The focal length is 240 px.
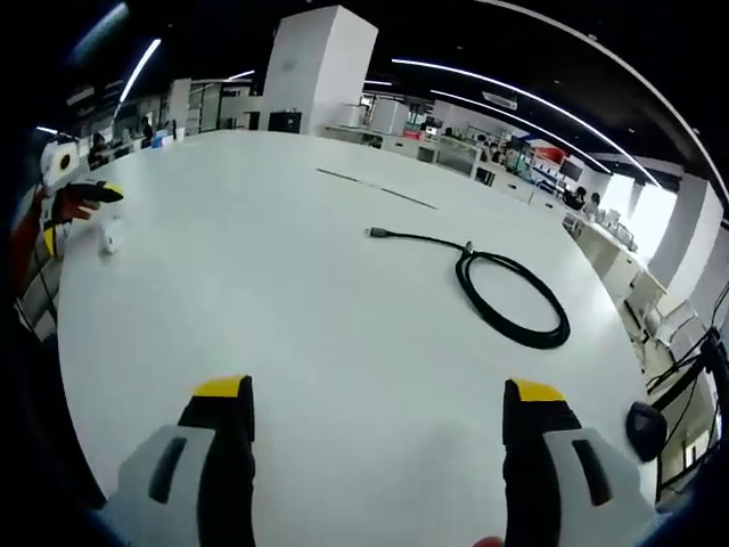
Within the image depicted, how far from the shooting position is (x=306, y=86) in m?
2.110

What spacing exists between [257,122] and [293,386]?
150.58 inches

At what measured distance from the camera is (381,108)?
203.7 centimetres

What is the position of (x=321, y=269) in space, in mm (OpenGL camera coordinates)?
(-50, 9, -218)

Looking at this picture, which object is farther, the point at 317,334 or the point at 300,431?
the point at 317,334

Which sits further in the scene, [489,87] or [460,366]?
[489,87]

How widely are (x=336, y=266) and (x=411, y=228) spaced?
0.148 meters

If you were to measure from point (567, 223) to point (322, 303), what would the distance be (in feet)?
9.263

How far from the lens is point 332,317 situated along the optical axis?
6.91 inches

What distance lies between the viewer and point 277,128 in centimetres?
229.0

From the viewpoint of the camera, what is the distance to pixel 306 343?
0.152 m

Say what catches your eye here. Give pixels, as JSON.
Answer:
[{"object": "cable", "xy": [509, 299]}]

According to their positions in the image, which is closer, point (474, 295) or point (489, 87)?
point (474, 295)

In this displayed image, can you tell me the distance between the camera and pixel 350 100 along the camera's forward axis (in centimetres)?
264.4

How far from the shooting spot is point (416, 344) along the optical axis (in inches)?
6.68

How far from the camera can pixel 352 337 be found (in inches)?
6.48

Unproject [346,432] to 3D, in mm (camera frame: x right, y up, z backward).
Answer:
(-16, -82, -110)

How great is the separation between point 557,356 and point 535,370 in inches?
1.76
